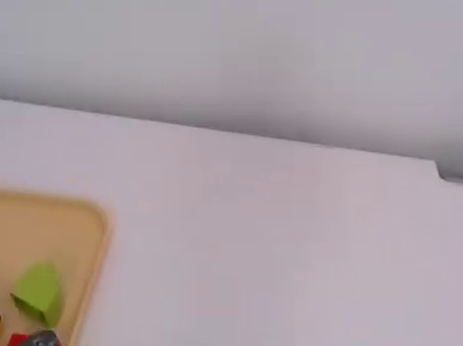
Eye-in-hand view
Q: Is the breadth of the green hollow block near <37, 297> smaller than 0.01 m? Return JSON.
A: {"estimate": false}
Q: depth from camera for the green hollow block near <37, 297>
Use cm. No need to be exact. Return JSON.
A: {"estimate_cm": 33}
